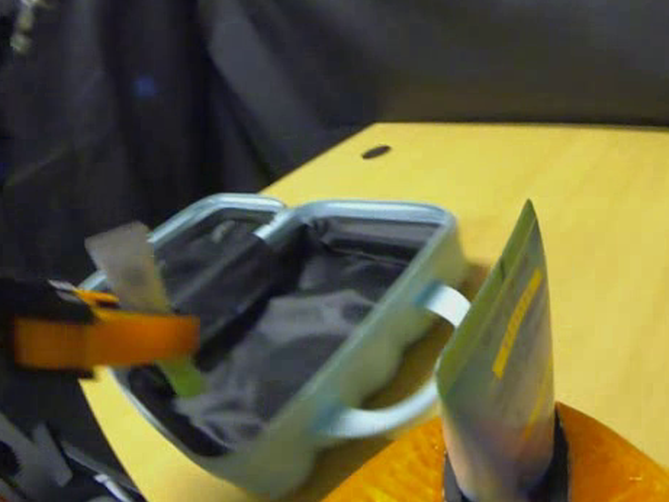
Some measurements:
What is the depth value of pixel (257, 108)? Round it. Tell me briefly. Close to 44in.
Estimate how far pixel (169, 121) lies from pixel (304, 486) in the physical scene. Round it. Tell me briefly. About 40in, straight-line.
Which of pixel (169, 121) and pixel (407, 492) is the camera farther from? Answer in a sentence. Pixel (169, 121) is deeper.
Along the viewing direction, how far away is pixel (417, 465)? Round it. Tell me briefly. Approximately 4in.
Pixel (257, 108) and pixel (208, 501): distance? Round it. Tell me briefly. Roughly 40in in a straight line.
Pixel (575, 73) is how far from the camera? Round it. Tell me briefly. Roughly 22in from the viewpoint.
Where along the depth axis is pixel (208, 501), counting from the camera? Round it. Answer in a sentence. It's roughly 14in from the lens.
